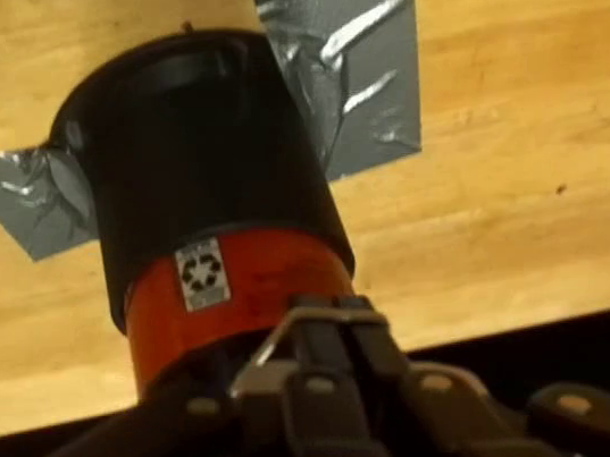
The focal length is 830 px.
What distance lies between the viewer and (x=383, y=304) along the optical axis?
1.503 feet

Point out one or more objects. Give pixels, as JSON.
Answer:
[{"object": "elastic", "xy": [333, 314]}]

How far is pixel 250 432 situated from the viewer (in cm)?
12.3

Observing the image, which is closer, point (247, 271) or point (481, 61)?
point (247, 271)

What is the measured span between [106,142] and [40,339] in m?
0.17

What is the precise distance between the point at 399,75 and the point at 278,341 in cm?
17.0

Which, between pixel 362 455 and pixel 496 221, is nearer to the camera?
pixel 362 455

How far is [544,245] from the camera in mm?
444

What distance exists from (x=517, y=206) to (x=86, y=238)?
20.0 centimetres

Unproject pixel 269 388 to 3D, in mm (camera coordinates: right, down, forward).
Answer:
(-6, 25, 131)

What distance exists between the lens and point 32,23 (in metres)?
0.24

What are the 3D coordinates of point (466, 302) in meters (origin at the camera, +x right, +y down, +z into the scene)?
(0.087, 0.041, 0.480)

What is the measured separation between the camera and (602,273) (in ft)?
1.61

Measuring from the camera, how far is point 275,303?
223 mm

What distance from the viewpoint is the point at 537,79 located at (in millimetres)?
328

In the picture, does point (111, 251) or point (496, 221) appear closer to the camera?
point (111, 251)

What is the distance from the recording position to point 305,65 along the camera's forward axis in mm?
282
